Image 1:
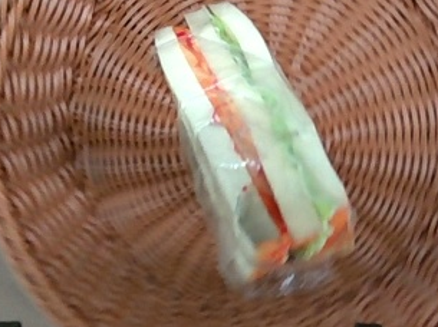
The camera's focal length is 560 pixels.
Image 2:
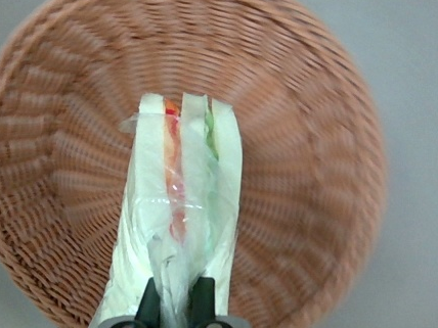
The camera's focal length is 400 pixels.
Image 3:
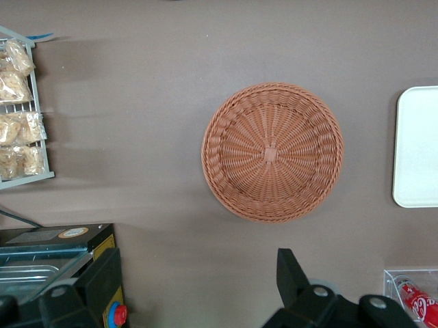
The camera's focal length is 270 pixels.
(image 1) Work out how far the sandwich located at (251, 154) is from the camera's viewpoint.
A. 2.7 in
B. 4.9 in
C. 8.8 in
C
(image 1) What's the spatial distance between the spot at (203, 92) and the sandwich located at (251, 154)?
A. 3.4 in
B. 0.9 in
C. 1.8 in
C
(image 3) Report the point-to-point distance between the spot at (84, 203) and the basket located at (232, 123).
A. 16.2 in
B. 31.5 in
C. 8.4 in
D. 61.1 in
A
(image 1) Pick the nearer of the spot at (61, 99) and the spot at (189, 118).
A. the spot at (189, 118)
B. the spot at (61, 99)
A
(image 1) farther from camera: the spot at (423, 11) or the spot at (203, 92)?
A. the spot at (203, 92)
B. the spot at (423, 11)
B
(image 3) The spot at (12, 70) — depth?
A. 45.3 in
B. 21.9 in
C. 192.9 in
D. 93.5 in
B
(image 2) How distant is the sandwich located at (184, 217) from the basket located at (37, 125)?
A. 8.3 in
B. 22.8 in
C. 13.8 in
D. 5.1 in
A
